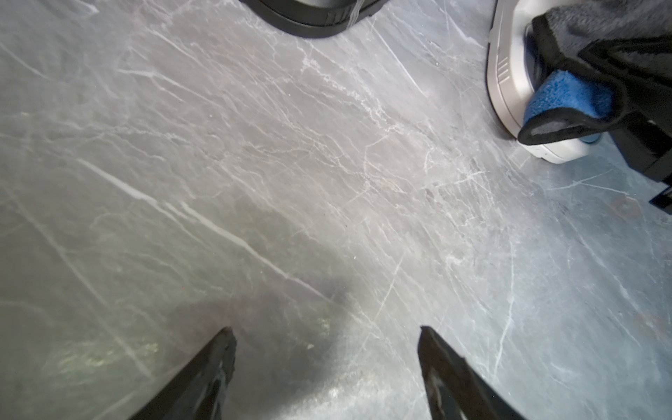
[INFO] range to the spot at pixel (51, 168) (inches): 3.7
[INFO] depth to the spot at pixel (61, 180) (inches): 3.7
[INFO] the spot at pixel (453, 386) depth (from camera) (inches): 2.8
